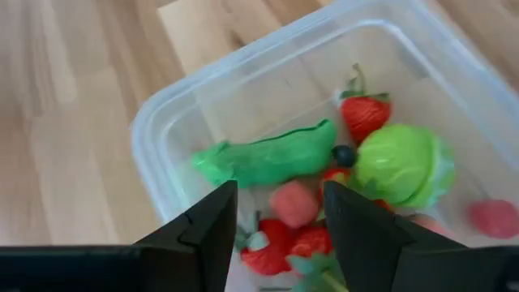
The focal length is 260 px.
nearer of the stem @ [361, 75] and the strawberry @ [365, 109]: the strawberry
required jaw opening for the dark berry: 1.4 centimetres
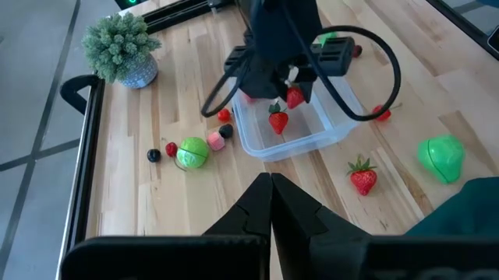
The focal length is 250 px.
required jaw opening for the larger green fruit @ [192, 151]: 4.6 centimetres
